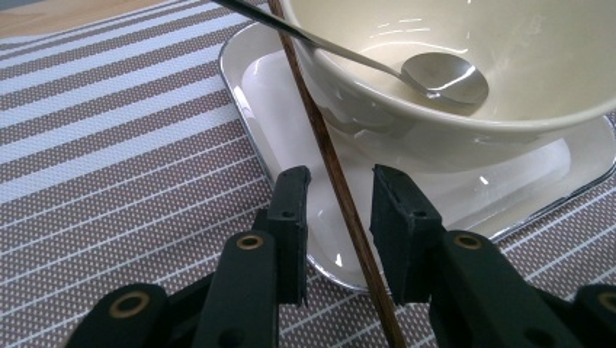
I wonder if pixel (448,68) is further away from the camera than the brown chopstick located at (347,209). Answer yes or no.

Yes

I wonder if pixel (417,148) is further away from the camera than the metal spoon located at (442,76). Answer yes or no.

No

I wonder if pixel (250,152) is further away from the camera than pixel (568,92). Answer yes or no.

Yes

I wonder if pixel (183,164) is further away from the camera than pixel (358,315). Answer yes or no.

Yes

